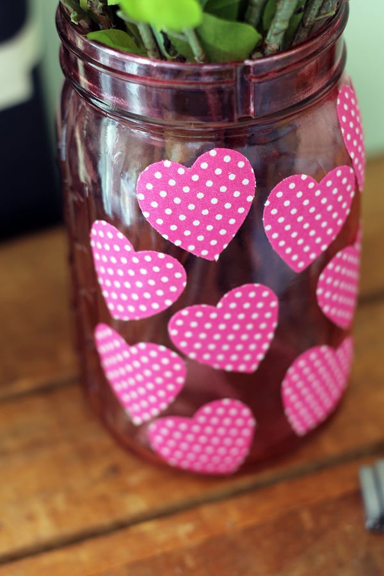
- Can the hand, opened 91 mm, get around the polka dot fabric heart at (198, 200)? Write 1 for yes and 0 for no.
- 1
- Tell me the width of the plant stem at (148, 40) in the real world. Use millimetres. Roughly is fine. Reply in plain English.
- It's about 4 mm across.
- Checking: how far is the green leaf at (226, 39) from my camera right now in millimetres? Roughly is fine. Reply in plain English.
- Roughly 352 mm from the viewpoint.
